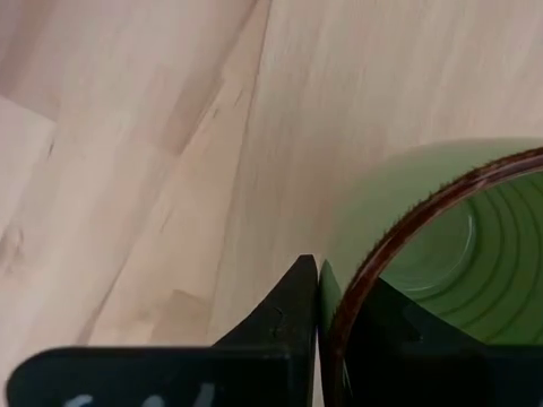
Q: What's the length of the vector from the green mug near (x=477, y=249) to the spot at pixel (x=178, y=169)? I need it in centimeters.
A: 23.5
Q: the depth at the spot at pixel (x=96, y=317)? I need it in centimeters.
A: 32.9
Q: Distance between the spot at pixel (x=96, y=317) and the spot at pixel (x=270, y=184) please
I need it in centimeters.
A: 24.5
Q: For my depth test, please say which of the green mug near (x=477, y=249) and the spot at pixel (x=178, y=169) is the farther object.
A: spot at pixel (x=178, y=169)
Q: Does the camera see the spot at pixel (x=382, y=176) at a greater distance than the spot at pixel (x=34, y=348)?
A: no
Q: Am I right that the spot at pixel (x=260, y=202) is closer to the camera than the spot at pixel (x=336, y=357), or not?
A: no
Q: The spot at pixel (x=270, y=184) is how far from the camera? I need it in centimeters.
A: 17.2
